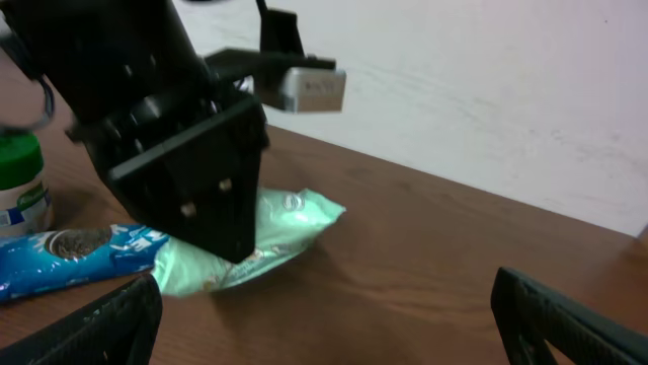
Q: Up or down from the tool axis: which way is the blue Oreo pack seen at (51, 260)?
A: down
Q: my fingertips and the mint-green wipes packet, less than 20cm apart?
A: yes
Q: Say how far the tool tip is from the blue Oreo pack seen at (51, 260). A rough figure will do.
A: 25cm
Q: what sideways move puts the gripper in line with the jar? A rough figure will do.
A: left 23cm
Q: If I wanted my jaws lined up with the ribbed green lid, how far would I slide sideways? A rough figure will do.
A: left 23cm
